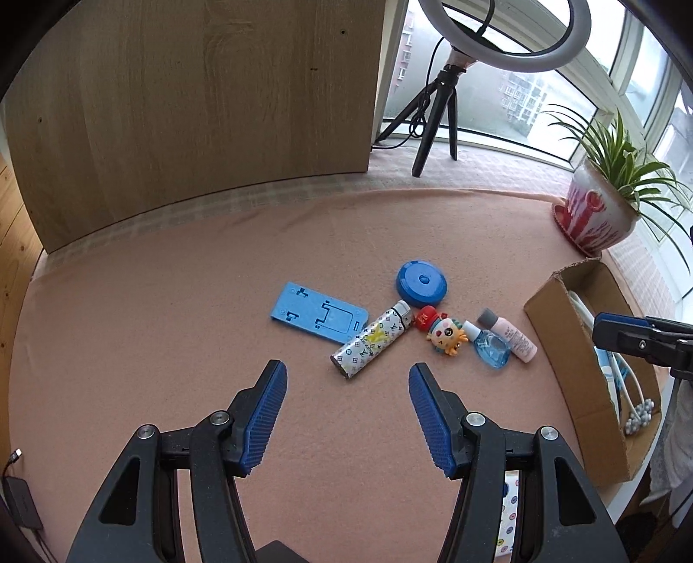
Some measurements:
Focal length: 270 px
What depth would a depth sensor at the camera report for the blue phone stand seen at [318, 318], in metres? Roughly is fine.
0.22
Could you work out the distance between the cartoon toy seen at [444, 333] and the patterned lighter seen at [372, 339], in metres? Roughly is fine.
0.06
Camera-to-cartoon toy seen at [444, 333] range, in metres? Roughly is fine.
0.21
Distance, the blue phone stand seen at [318, 318] to the blue round tape measure seen at [422, 283], in metres? Roughly is fine.
0.10
depth from camera for the pink bottle seen at [513, 338]
Give it in metres. Roughly is fine.
0.22
Could you figure out which of the patterned lighter seen at [372, 339] and the blue round tape measure seen at [422, 283] is farther away?
blue round tape measure
Who is nearer to the camera, the spot at pixel [260, 418] or the blue bottle seen at [489, 348]?
spot at pixel [260, 418]
